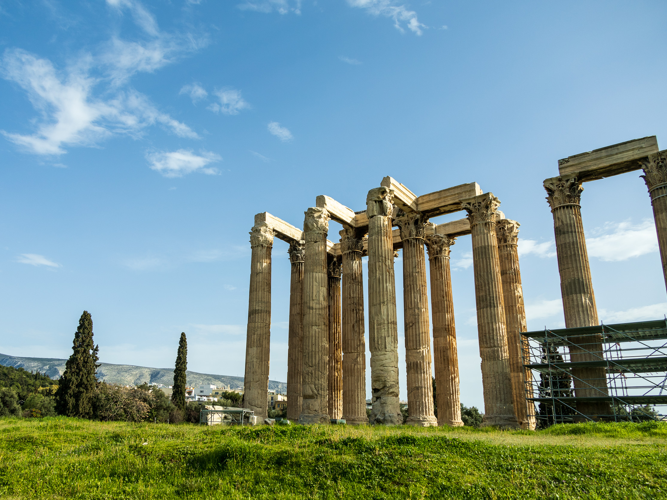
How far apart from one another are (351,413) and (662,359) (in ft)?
55.1

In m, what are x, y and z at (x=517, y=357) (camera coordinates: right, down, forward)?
(11.82, 6.93, 32.84)

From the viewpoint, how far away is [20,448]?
19040mm

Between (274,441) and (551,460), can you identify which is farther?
(274,441)

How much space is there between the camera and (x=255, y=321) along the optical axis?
32.7 metres

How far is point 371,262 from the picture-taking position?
1126 inches

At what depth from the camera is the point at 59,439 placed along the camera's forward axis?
66.5 ft

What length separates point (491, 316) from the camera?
28.8 meters

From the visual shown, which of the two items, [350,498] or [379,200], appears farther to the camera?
[379,200]

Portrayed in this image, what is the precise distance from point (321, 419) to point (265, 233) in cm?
1278

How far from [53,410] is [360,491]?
4797 centimetres

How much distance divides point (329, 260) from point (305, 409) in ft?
46.1

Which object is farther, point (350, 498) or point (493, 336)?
point (493, 336)

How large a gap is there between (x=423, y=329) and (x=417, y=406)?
462cm

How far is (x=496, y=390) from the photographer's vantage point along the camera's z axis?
27553 millimetres

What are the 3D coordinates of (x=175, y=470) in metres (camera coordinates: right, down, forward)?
(-4.87, 6.78, 15.43)

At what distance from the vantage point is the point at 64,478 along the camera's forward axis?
14726 millimetres

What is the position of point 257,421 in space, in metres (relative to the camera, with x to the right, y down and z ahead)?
(-4.42, 9.97, 29.28)

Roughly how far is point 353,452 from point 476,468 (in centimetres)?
380

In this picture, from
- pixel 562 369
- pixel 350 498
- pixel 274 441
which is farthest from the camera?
pixel 562 369

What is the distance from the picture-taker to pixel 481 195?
101ft

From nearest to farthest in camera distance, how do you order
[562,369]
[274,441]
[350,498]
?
[350,498], [274,441], [562,369]

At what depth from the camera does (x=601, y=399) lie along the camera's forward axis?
84.9 ft
